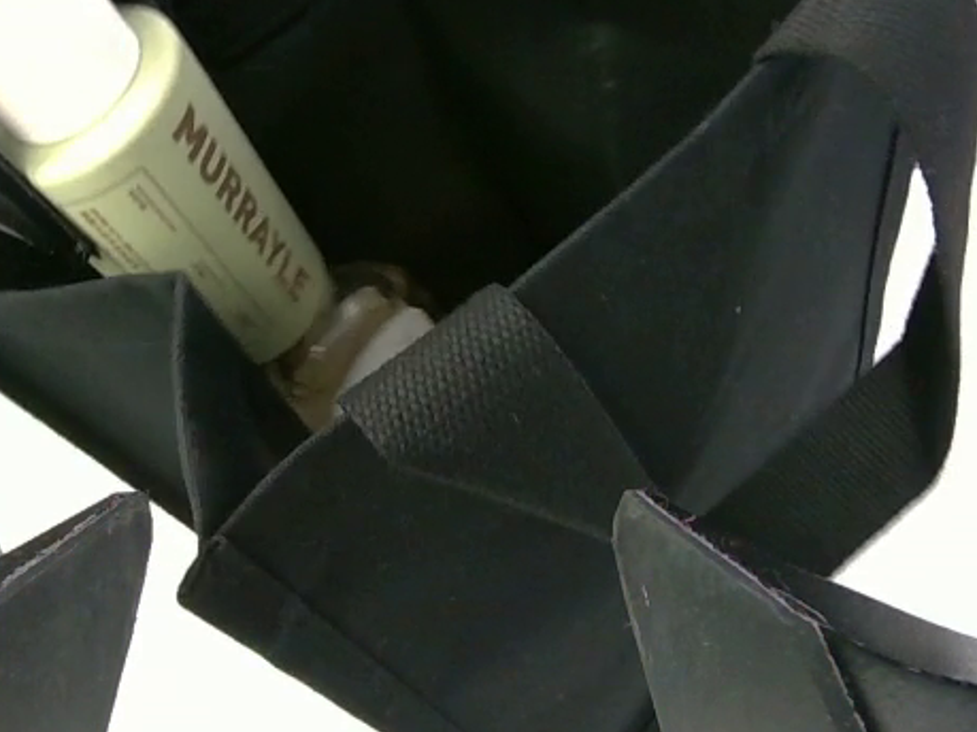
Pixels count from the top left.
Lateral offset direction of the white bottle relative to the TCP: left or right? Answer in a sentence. Relative to the gripper, the white bottle is on the left.
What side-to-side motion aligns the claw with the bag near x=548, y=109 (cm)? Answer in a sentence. In the left-right direction, the bag near x=548, y=109 is displaced from the claw by 6.7 cm to the right.
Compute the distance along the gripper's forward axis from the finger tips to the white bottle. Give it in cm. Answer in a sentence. Measured along the approach axis, the fingertips are short of the white bottle by 13.4 cm.
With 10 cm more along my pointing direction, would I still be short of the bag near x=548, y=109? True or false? True.
